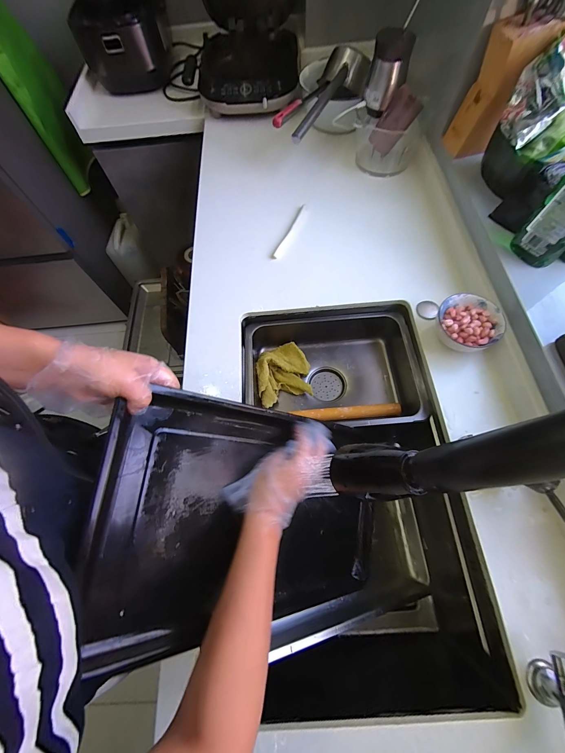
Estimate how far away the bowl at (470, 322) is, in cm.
54.4
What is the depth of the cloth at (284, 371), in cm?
65.6
